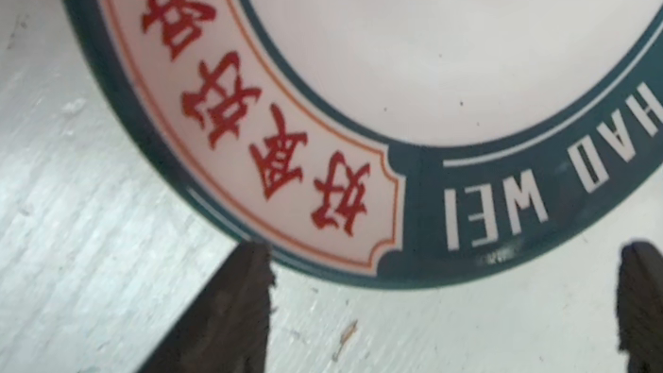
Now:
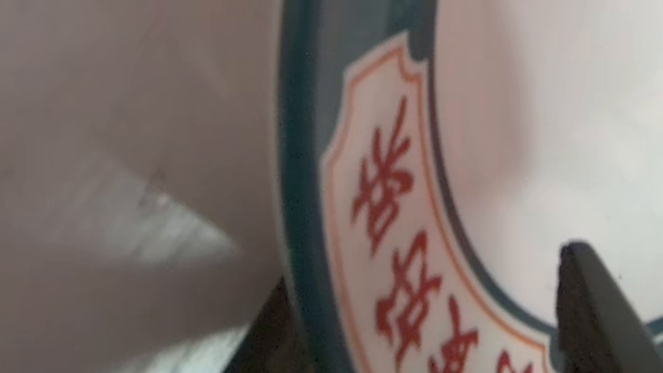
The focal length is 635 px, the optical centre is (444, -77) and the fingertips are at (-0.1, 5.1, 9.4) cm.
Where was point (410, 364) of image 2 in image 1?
[227, 145]
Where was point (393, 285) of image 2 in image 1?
[201, 85]
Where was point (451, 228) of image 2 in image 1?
[268, 56]
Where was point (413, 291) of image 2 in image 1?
[226, 94]
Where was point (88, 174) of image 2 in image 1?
out of view
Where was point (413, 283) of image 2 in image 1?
[226, 88]
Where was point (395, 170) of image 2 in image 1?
[191, 1]
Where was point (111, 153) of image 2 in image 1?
out of view
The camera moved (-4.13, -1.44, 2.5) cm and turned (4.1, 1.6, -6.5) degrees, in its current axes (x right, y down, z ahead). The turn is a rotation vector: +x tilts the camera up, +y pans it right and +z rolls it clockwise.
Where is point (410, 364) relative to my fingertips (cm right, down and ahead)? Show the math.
Match in image 1: (227, 145)
Lens distortion: small
Corrected for the turn = (227, 145) rotated by (-4.1, -1.6, 6.5) degrees = (173, 172)
Disparity in x = 173 - 410 = -237 px
Pixels from centre = 173 - 444 = -271 px
Depth = (focal length * move right - pixels from centre * move ahead) / disparity = (635 * (-4.13) - (-271) * 2.5) / (-237) = (-2622.55 - (-677.5)) / (-237) = -1945.05 / (-237) = 8.2 cm
Right of the camera ~ -0.5 cm
Down from the camera ~ 5.3 cm
From the fingertips = (right, down, depth) - fingertips = (-0.5, 5.3, 8.2) - (-0.1, 5.1, 9.4) = (-0.4, 0.2, -1.2) cm
Between the fingers? yes
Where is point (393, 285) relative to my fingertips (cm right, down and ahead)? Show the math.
Match in image 1: (201, 85)
Lens distortion: small
Corrected for the turn = (201, 85) rotated by (-4.1, -1.6, 6.5) degrees = (155, 106)
Disparity in x = 155 - 393 = -238 px
Pixels from centre = 155 - 444 = -289 px
Depth = (focal length * move right - pixels from centre * move ahead) / disparity = (635 * (-4.13) - (-289) * 2.5) / (-238) = (-2622.55 - (-722.5)) / (-238) = -1900.05 / (-238) = 8.0 cm
Right of the camera ~ -0.7 cm
Down from the camera ~ 4.3 cm
From the fingertips = (right, down, depth) - fingertips = (-0.7, 4.3, 8.0) - (-0.1, 5.1, 9.4) = (-0.6, -0.8, -1.4) cm
Between the fingers? maybe
